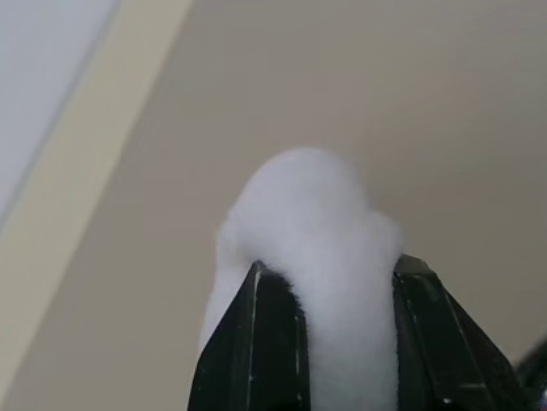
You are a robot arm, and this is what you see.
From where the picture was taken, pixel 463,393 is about 2.3 inches away.
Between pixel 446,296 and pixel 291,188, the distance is 1.1 inches.
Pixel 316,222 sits 3.0 inches from the camera.
